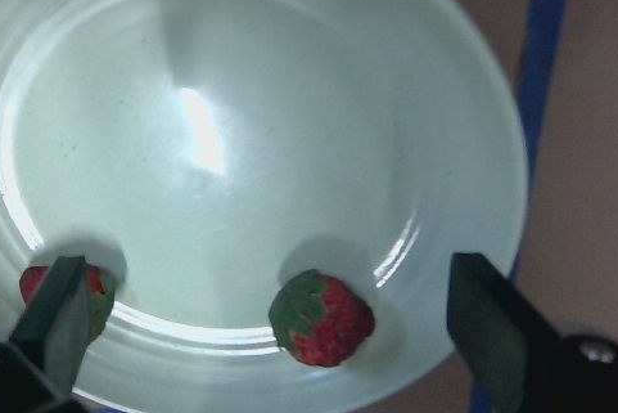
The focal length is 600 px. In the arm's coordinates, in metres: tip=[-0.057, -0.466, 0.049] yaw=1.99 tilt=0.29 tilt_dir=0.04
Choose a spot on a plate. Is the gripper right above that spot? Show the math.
Plate: at (206, 90)
Where the gripper would land: (275, 176)
Error right in the image ≈ -0.022 m
Error up in the image ≈ 0.031 m
Image right, in the arm's axes = (cos(yaw), sin(yaw)) = (cos(1.99), sin(1.99)) = (-0.407, 0.913)
Image up, in the arm's axes = (-sin(yaw), cos(yaw)) = (-0.913, -0.407)
Move = error right × image right + error up × image up = -0.022 × (-0.407, 0.913) + 0.031 × (-0.913, -0.407) = (-0.019, -0.033) m
Target = tip + move = (-0.057, -0.466) + (-0.019, -0.033) = (-0.076, -0.499) m
Length of the move = √((-0.019)² + (-0.033)²) = 0.038 m
Lined up (within 0.02 m)? 0.038 ≥ 0.02, so no
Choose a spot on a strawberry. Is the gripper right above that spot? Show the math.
Strawberry: at (320, 319)
Where the gripper would land: (275, 176)
Error right in the image ≈ 0.016 m
Error up in the image ≈ -0.044 m
Image right, in the arm's axes = (cos(yaw), sin(yaw)) = (cos(1.99), sin(1.99)) = (-0.407, 0.913)
Image up, in the arm's axes = (-sin(yaw), cos(yaw)) = (-0.913, -0.407)
Move = error right × image right + error up × image up = 0.016 × (-0.407, 0.913) + (-0.044) × (-0.913, -0.407) = (0.034, 0.033) m
Target = tip + move = (-0.057, -0.466) + (0.034, 0.033) = (-0.023, -0.433) m
Length of the move = √(0.034² + 0.033²) = 0.047 m
Lined up (within 0.02 m)? 0.047 ≥ 0.02, so no
